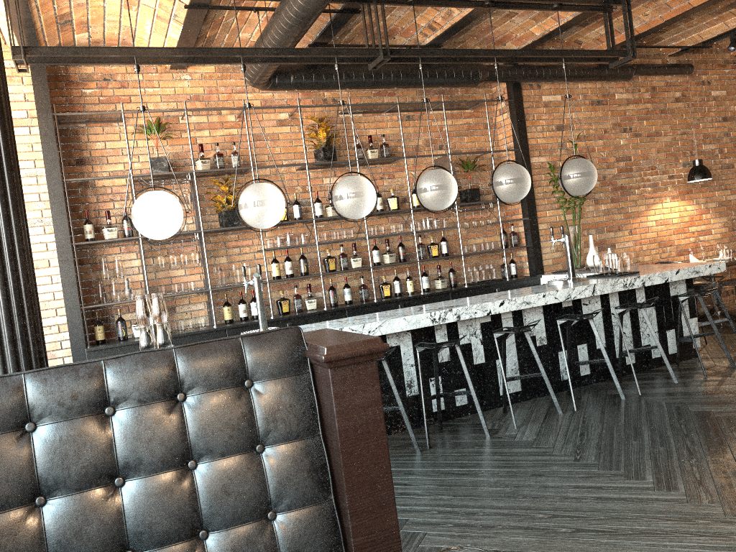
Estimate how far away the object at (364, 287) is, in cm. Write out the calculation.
Opposite edges: (362, 276), (365, 302)
Physical size ≈ 29.0 cm
Apparent size = √((365 − 362)² + (302 − 276)²) = 26 px
Focal length ≈ 640 px
Depth = focal length × physical size / apparent size = 640 × 29.0 / 26 = 713.8 cm
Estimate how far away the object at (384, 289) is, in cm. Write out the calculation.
Opposite edges: (383, 275), (387, 299)
Physical size ≈ 26.1 cm
Apparent size = √((387 − 383)² + (299 − 275)²) = 24 px
Depth = focal length × physical size / apparent size = 640 × 26.1 / 24 = 696.0 cm
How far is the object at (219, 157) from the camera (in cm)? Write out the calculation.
Opposite edges: (217, 143), (220, 169)
Physical size ≈ 26.2 cm
Apparent size = √((220 − 217)² + (169 − 143)²) = 26 px
Depth = focal length × physical size / apparent size = 640 × 26.2 / 26 = 644.9 cm
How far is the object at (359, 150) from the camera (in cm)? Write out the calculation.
Opposite edges: (357, 137), (361, 161)
Physical size ≈ 26.7 cm
Apparent size = √((361 − 357)² + (161 − 137)²) = 24 px
Depth = focal length × physical size / apparent size = 640 × 26.7 / 24 = 712.0 cm
